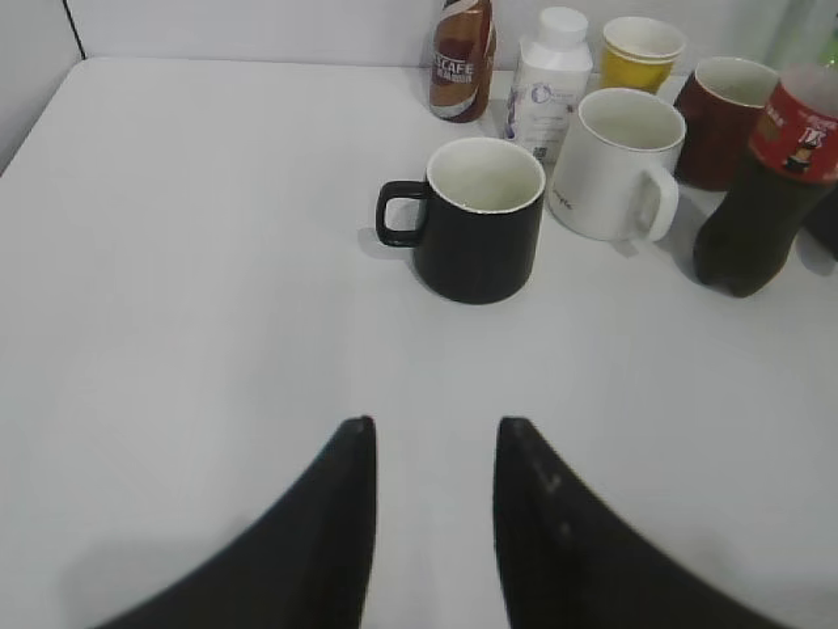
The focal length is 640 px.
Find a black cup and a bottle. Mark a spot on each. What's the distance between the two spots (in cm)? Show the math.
Black cup: pixel (473, 241), depth ≈ 41.2 cm
Bottle: pixel (464, 38), depth ≈ 55.5 cm
Offset across the image ≈ 18.5 cm
Depth offset = 55.5 - 41.2 = 14.3 cm
Straight-line distance = √(offset across the image² + depth offset²) = √(18.5² + 14.3²) = 23.4 cm
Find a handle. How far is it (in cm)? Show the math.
Location: (661, 177)
Edges: (662, 166), (663, 236)
Size in pixels = √((663 - 662)² + (236 - 166)²) = 70 px
True size ≈ 4.9 cm
Distance from the camera = focal length · true size / size in pixels = 640 · 4.9 / 70 = 44.8 cm
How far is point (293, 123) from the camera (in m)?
0.59
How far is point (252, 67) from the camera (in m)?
0.66
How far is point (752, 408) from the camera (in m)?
0.41
